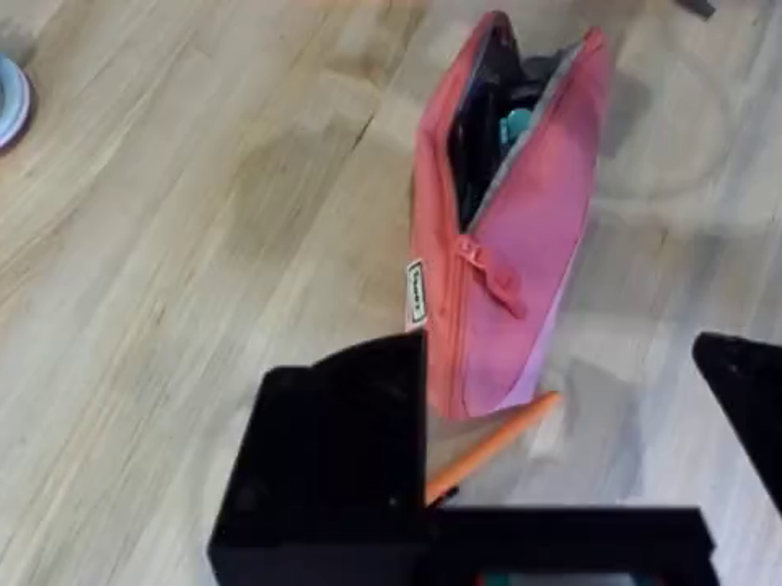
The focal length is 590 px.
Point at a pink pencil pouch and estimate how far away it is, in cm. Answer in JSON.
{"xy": [528, 194], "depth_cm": 31.3}
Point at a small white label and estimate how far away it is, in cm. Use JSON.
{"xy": [412, 316], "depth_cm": 33.8}
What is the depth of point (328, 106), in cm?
40.1
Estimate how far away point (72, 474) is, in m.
0.341
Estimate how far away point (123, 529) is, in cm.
33.6
